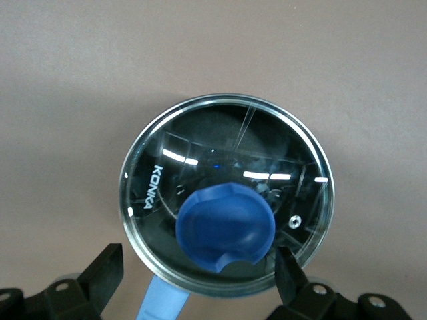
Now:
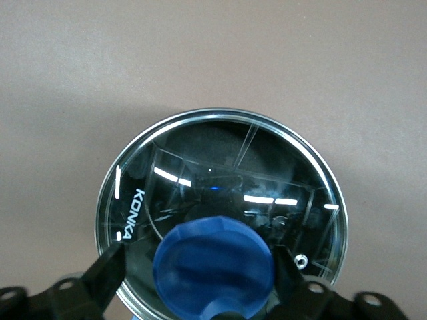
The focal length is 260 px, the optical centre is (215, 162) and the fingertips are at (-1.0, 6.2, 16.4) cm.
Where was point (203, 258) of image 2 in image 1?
[217, 217]
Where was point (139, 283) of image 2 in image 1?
[153, 250]
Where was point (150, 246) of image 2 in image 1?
[161, 218]
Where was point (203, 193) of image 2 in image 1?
[207, 170]
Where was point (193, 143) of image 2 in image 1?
[198, 126]
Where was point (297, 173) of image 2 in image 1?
[291, 150]
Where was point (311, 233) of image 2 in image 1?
[303, 203]
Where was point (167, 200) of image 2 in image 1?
[178, 176]
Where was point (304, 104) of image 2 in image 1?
[296, 88]
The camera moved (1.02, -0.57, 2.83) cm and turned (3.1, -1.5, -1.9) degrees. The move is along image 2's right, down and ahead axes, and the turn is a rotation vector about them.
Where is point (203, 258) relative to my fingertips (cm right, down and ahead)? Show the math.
In image 1: (217, 217)
Lens distortion: small
Without the rotation = (217, 217) rotated by (-3.1, 1.5, 1.9) degrees = (222, 232)
Parallax in y = 232 − 258 = -26 px
Pixels from centre = 232 − 162 = 70 px
Depth = (focal length × move down − pixels from centre × move ahead) ÷ parallax = (260 × (-0.57) − 70 × 2.83) ÷ (-26) = (-148.2 − 198.1) ÷ (-26) = -346.3 ÷ (-26) = 13.3 cm
Right of the camera = (x − centre x) × depth ÷ focal length = (203 − 215) × 13.3 ÷ 260 = -0.6 cm
Down from the camera = (y − centre y) × depth ÷ focal length = (258 − 162) × 13.3 ÷ 260 = 4.9 cm
Offset = (right, down, depth) − fingertips = (-0.6, 4.9, 13.3) − (-1.0, 6.2, 16.4) = (0.4, -1.3, -3.1) cm
Would closing now pinch that exact spot? maybe
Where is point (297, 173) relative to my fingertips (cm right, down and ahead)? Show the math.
In image 1: (291, 150)
Lens distortion: small
Without the rotation = (291, 150) rotated by (-3.1, 1.5, 1.9) degrees = (299, 167)
Parallax in y = 167 − 173 = -6 px, too small to triangulate
Depth by eye ≈ 18.6 cm
Right of the camera = (x − centre x) × depth ÷ focal length = (297 − 215) × 18.6 ÷ 260 = 5.9 cm
Down from the camera = (y − centre y) × depth ÷ focal length = (173 − 162) × 18.6 ÷ 260 = 0.8 cm
Offset = (right, down, depth) − fingertips = (5.9, 0.8, 18.6) − (-1.0, 6.2, 16.4) = (6.9, -5.4, 2.2) cm
Would closing now pinch that exact spot? no
